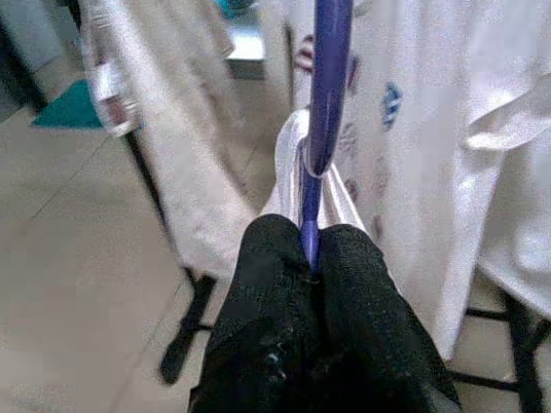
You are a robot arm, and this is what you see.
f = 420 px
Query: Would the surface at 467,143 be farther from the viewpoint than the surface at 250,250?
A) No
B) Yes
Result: B
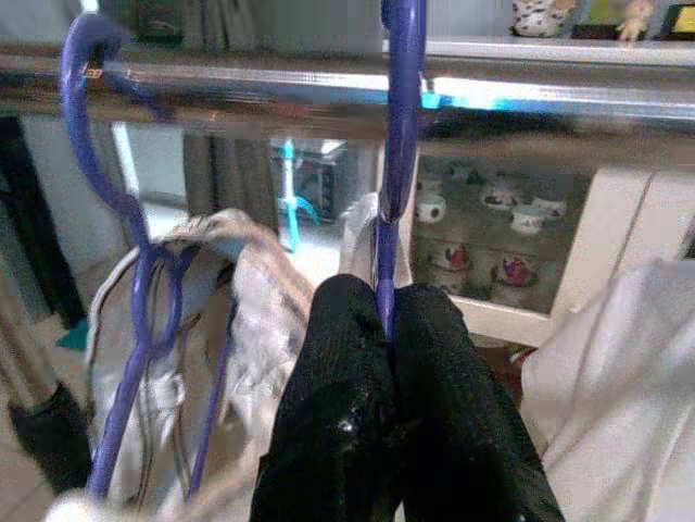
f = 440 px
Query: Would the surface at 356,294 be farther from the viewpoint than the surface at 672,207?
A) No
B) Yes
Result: A
